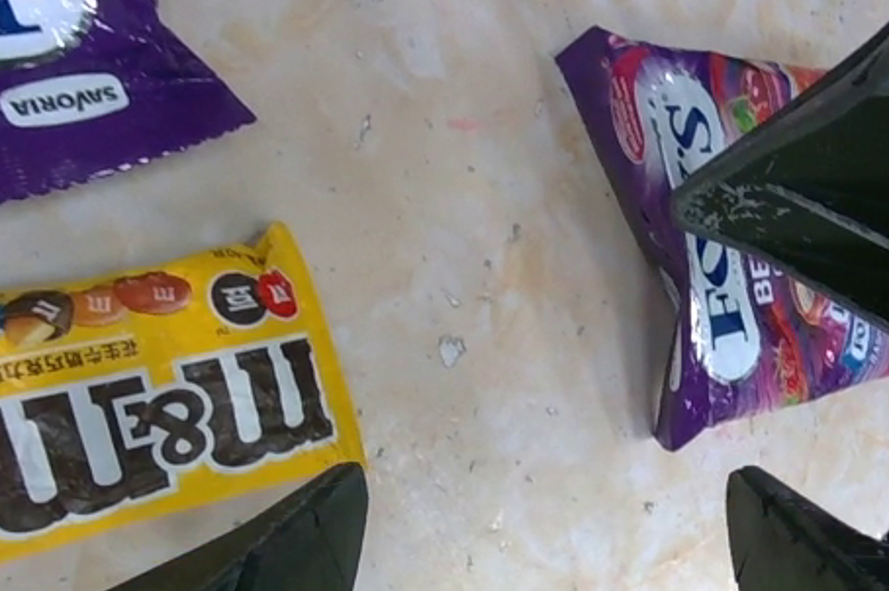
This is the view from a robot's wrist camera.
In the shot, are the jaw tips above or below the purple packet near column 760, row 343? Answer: Below.
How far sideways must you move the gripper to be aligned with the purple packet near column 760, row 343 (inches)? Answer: Right: 2.7 inches.
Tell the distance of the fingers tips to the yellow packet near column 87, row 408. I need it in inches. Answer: 3.6 inches.
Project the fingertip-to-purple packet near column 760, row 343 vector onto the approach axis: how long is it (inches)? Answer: 3.6 inches.
